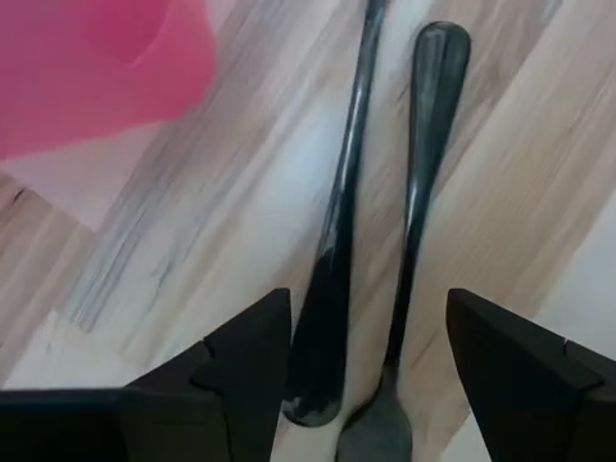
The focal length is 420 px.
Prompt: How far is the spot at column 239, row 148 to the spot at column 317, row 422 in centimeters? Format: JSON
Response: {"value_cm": 9.2}

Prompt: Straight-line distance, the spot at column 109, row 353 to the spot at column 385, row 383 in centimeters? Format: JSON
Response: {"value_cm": 9.2}

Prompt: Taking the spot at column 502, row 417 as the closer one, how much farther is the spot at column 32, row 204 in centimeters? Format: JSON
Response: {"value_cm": 7.0}

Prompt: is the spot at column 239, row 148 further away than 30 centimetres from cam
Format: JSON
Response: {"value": false}

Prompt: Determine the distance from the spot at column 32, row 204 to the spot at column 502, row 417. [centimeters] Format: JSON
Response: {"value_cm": 15.4}

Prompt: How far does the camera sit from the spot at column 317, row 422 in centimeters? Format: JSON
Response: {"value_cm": 13.1}

